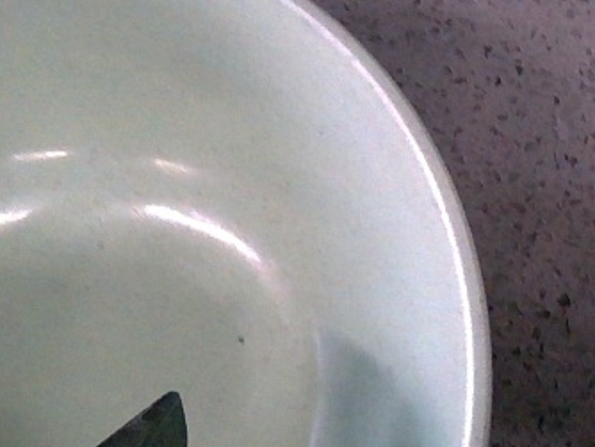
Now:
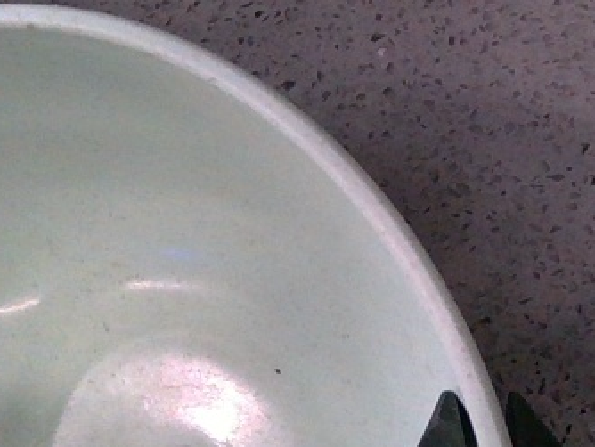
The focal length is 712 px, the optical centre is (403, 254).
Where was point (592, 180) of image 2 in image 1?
[495, 81]
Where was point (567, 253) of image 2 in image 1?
[471, 154]
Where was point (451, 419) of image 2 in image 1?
on the gripper
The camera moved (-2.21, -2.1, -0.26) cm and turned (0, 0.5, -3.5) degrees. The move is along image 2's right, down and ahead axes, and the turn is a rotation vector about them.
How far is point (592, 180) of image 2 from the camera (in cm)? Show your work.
Match in image 1: (495, 81)
Lens distortion: small
Corrected for the turn = (495, 81) rotated by (0, -0.5, 3.5) degrees = (499, 87)
Disparity in x = 499 - 592 = -93 px
Pixels from centre = 499 - 403 = 96 px
Depth = (focal length × move right - pixels from centre × move ahead) / disparity = (712 × (-2.21) - 96 × (-0.26)) / (-93) = (-1573.52 - (-24.96)) / (-93) = -1548.56 / (-93) = 16.7 cm
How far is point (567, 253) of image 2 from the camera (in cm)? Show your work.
Match in image 1: (471, 154)
Lens distortion: small
Corrected for the turn = (471, 154) rotated by (0, -0.5, 3.5) degrees = (471, 158)
Disparity in x = 471 - 567 = -96 px
Pixels from centre = 471 - 403 = 68 px
Depth = (focal length × move right - pixels from centre × move ahead) / disparity = (712 × (-2.21) - 68 × (-0.26)) / (-96) = (-1573.52 - (-17.68)) / (-96) = -1555.84 / (-96) = 16.2 cm
